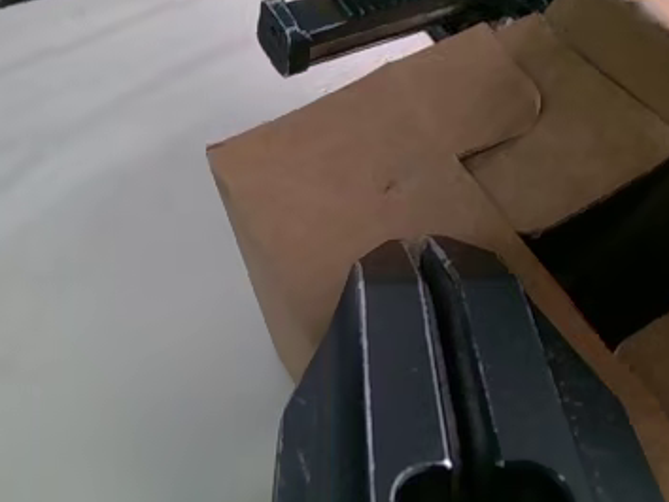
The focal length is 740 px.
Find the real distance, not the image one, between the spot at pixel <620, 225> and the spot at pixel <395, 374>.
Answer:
7 centimeters
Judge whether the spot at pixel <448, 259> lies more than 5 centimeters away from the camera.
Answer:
yes
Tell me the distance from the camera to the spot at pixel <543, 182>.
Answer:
11 centimeters
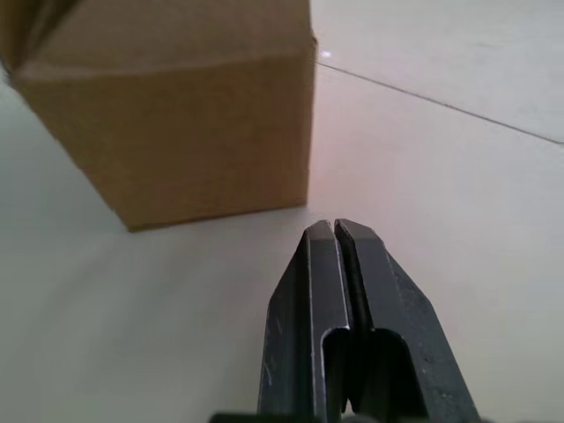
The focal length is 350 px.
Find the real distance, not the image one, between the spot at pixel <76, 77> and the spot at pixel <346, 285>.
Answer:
8 centimeters
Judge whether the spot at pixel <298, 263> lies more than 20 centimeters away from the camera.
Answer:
no
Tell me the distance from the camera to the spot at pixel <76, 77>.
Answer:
8 centimeters
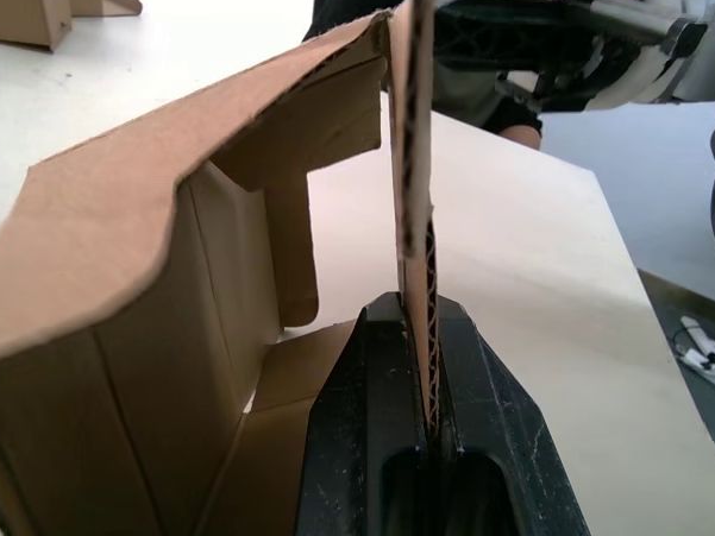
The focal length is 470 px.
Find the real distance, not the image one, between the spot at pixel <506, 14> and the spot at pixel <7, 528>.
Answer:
21 centimeters
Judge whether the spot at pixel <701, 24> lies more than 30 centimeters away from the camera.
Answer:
no
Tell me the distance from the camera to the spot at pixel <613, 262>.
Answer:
43 centimeters
